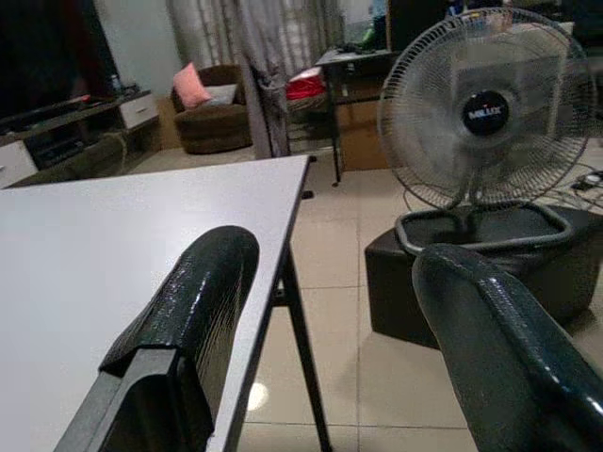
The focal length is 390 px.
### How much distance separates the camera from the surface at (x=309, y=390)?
76.8 centimetres, roughly.

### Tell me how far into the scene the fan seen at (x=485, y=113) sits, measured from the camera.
About 80.9 centimetres from the camera.

